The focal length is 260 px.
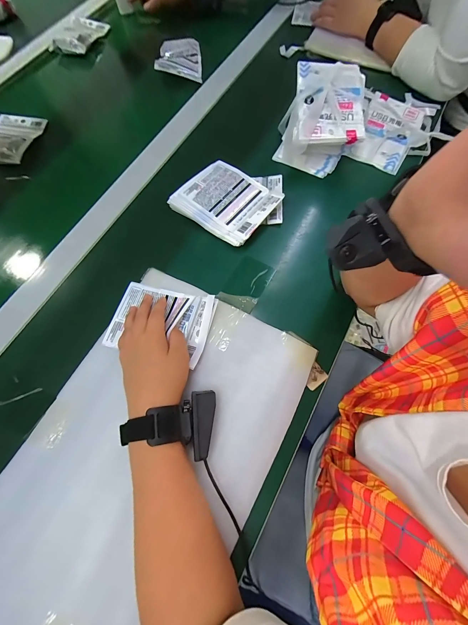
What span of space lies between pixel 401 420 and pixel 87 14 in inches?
42.20

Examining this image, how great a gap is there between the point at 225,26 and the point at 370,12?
355 millimetres

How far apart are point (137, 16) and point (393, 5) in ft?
1.990

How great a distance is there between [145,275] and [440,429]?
376 millimetres

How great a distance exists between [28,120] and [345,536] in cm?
82.2

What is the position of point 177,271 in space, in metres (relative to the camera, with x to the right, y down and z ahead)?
(-0.154, -0.110, 0.721)

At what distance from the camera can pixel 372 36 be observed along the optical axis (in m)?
0.553

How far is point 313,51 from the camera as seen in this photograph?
0.559 metres

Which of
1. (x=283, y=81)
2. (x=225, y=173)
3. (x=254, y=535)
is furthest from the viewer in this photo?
(x=283, y=81)

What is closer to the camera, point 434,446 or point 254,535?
point 434,446

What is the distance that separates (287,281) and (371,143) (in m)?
0.301

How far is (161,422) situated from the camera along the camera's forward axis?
0.263 m

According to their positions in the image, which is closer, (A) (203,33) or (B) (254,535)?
(B) (254,535)

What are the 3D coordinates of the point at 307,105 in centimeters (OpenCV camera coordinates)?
(11.4, -32.1, 41.1)

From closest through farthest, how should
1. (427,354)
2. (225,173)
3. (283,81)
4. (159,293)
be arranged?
1. (427,354)
2. (159,293)
3. (225,173)
4. (283,81)

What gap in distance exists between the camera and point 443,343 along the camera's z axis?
23.5cm

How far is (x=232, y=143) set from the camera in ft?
2.334

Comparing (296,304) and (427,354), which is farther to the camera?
(296,304)

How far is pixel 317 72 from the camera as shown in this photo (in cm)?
43.1

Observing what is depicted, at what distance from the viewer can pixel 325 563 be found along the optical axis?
20.9 cm

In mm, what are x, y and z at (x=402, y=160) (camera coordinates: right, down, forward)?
(289, -261, 454)

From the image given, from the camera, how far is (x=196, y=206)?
1.369 ft

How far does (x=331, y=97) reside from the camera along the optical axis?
1.334 feet
